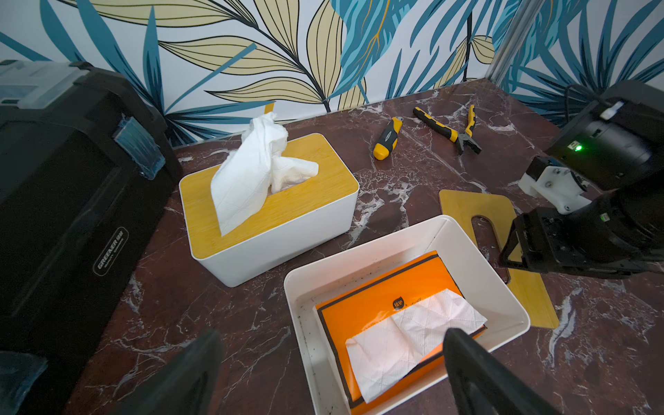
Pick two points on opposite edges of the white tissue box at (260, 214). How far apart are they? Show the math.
Actual size ≈ 21.0 cm
Endpoints: (189, 238), (357, 182)
Size in pixels = √((357 - 189)² + (238 - 182)²) = 177 px
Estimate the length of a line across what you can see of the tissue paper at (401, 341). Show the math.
Actual size ≈ 13.0 cm
Endpoints: (353, 374), (465, 299)
Size in pixels = √((465 - 353)² + (374 - 299)²) = 135 px
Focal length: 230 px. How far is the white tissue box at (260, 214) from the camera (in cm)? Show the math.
Depth = focal length × actual size / size in pixels = 230 × 21.0 / 177 = 27.3 cm
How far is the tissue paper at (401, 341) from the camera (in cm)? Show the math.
Depth = focal length × actual size / size in pixels = 230 × 13.0 / 135 = 22.1 cm
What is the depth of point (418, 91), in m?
0.665
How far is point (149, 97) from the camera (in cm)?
43.3
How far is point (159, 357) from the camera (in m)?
0.276
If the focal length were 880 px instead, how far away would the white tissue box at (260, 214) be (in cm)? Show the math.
Depth = focal length × actual size / size in pixels = 880 × 21.0 / 177 = 104.4 cm
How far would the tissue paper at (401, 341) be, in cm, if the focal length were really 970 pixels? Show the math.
Depth = focal length × actual size / size in pixels = 970 × 13.0 / 135 = 93.4 cm
